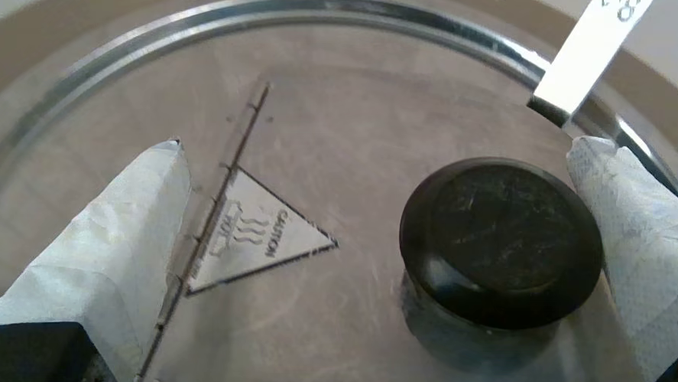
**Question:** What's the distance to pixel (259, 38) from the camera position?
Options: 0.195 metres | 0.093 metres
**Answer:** 0.195 metres

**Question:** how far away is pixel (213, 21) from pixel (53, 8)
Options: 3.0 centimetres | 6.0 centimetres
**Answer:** 6.0 centimetres

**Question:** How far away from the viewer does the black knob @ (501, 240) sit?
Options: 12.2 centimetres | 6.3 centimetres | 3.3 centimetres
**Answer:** 12.2 centimetres

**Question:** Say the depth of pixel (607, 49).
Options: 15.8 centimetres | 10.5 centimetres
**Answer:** 15.8 centimetres

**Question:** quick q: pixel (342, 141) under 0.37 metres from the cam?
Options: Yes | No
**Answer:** Yes

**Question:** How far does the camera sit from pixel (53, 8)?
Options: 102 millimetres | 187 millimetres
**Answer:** 187 millimetres

